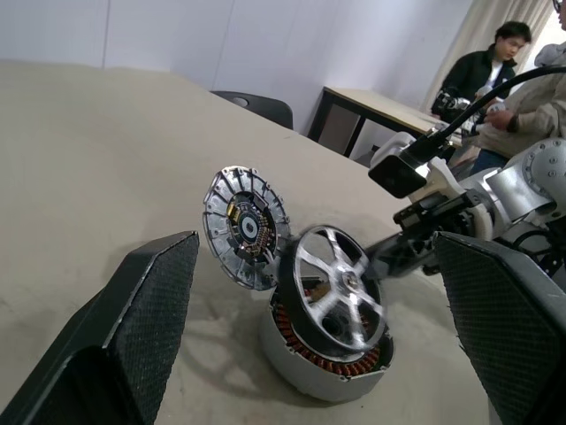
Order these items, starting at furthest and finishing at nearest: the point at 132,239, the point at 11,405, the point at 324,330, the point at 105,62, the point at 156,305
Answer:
the point at 105,62 > the point at 132,239 > the point at 324,330 > the point at 156,305 > the point at 11,405

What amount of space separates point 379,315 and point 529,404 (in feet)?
0.496

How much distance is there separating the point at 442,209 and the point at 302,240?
0.388 ft

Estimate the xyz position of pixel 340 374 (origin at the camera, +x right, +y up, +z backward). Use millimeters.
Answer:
(31, -85, -180)

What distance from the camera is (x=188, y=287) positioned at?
9.6cm

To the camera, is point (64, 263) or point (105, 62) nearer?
point (64, 263)

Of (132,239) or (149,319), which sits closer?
(149,319)

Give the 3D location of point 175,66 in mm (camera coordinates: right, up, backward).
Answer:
(-262, 359, -836)

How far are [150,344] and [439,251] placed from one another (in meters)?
0.083

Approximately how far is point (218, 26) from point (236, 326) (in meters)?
0.857

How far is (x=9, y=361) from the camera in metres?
0.160

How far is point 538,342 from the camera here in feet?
0.201

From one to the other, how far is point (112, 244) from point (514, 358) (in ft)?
0.822

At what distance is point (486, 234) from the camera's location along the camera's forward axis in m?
0.256

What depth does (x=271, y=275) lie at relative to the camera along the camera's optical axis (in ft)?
0.677

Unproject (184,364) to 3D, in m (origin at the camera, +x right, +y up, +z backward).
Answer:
(-0.054, -0.083, -0.187)

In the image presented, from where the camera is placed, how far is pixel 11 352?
0.536 feet

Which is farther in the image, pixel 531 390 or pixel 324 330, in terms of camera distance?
pixel 324 330

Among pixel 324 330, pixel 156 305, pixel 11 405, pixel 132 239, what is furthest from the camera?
pixel 132 239

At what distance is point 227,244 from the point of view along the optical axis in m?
0.185

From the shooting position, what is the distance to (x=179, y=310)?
87 mm

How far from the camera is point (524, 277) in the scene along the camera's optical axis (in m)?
0.068

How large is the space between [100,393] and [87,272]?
0.616 ft
